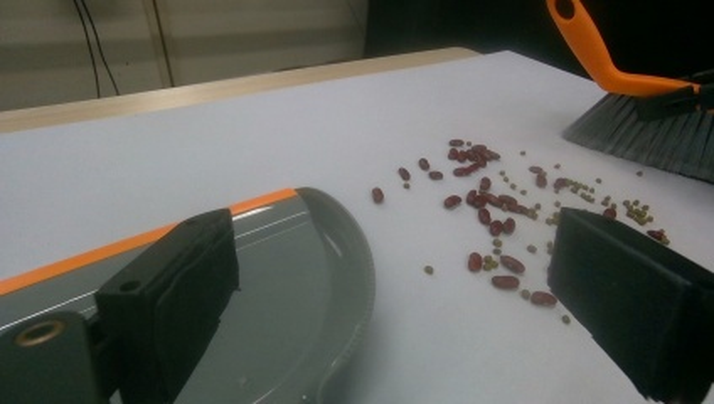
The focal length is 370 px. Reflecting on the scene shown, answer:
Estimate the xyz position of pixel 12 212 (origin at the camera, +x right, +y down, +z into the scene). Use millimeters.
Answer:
(-218, 7, 229)

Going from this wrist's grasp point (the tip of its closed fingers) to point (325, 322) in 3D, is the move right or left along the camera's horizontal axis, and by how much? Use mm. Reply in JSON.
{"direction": "left", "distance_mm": 26}

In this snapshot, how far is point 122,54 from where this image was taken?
1190 mm

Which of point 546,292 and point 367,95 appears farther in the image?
point 367,95

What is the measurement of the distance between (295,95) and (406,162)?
0.162 meters

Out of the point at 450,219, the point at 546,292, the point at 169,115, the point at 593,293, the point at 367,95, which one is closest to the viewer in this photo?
the point at 593,293

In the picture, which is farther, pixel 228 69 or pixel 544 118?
pixel 228 69

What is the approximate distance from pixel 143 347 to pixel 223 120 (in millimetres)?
321

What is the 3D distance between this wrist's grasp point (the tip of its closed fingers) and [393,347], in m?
0.096

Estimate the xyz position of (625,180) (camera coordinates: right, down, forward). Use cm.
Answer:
(24.6, -2.0, 33.2)

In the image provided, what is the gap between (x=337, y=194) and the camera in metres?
0.277

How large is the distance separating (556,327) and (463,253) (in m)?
0.067

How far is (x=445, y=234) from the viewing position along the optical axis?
252 millimetres

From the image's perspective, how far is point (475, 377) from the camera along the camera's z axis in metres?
0.175

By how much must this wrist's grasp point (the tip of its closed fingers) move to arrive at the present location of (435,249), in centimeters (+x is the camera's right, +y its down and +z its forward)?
(4.1, 2.4, 12.6)

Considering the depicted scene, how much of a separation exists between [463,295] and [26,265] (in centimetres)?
24.6

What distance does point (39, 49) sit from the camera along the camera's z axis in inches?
41.51

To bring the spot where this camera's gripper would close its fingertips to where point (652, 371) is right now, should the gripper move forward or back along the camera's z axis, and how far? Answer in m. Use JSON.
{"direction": "back", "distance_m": 0.049}

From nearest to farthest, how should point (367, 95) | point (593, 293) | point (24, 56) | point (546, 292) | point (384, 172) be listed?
point (593, 293), point (546, 292), point (384, 172), point (367, 95), point (24, 56)

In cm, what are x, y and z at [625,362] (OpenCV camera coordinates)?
(5.2, 3.1, 7.0)

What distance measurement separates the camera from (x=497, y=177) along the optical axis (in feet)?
1.039

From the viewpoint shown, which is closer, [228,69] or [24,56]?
[24,56]

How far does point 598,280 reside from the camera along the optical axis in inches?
3.06

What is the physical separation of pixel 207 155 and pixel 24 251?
13.2cm

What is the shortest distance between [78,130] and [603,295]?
1.242 feet

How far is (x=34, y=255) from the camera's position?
0.677ft

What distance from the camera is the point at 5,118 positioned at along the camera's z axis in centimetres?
34.6
